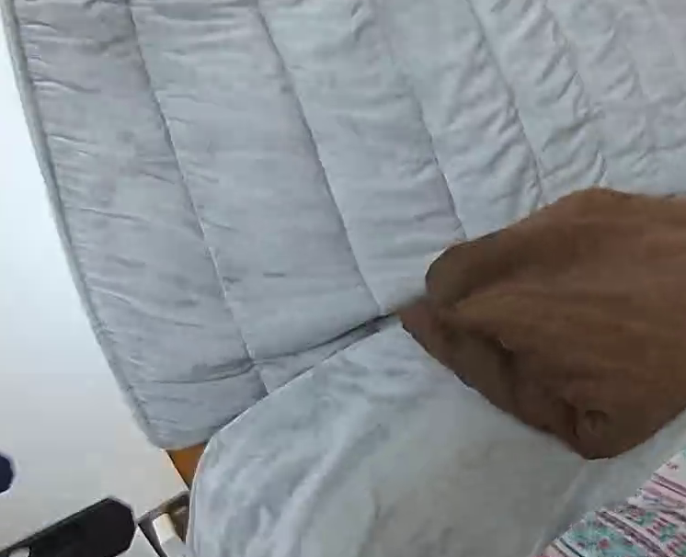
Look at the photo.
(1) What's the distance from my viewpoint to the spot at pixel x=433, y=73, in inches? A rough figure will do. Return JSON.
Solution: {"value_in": 26}
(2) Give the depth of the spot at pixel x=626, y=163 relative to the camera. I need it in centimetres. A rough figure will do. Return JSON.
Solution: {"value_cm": 77}
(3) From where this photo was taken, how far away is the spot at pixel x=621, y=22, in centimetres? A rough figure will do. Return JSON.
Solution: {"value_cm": 79}
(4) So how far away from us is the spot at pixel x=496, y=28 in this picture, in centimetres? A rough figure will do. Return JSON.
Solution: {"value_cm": 69}
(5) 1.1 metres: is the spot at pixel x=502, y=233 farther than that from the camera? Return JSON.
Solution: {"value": false}
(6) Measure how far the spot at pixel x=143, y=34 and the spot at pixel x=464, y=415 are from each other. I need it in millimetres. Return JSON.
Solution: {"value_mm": 497}
